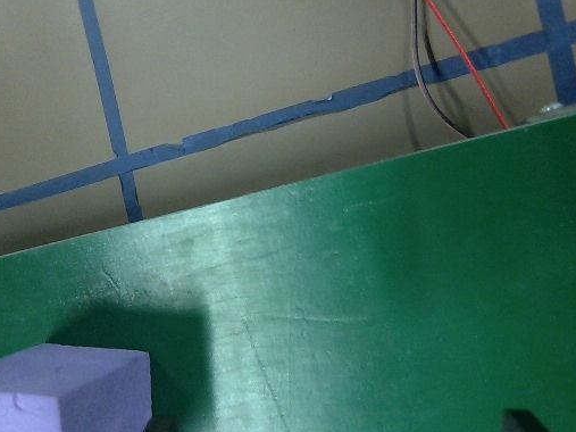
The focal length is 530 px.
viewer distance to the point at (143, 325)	23.3 centimetres.
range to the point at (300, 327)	21.0 centimetres.
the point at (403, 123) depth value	26.0 centimetres.
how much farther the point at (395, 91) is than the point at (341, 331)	5.5 centimetres.
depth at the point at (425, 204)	18.9 centimetres.
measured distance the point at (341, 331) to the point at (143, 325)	8.9 centimetres.
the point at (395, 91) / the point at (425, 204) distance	9.1 centimetres.
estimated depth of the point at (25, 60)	33.4 centimetres.
